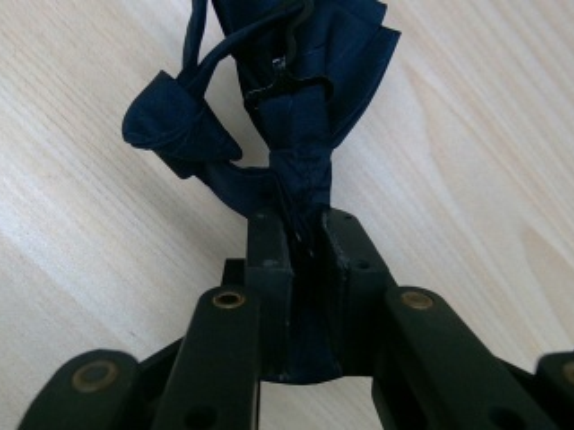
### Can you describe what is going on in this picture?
A black two-jawed gripper is closed around a bunched-up piece of dark navy fabric. The fabric has straps or folds spreading out above the jaws, and a pale wood-grain surface fills the background.

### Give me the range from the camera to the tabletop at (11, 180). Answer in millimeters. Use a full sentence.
The scene depth at the tabletop at (11, 180) is 124 mm.

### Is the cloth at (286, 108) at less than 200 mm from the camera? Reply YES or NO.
YES

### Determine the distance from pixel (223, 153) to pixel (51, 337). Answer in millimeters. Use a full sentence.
A string stretched from pixel (223, 153) to pixel (51, 337) would measure 90 mm.

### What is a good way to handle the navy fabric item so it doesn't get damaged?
Grip it firmly but gently, and keep its loose straps from snagging as it is moved.

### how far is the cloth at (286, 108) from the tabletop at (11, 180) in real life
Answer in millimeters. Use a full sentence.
The estimated distance from the cloth at (286, 108) to the tabletop at (11, 180) is 98 mm.

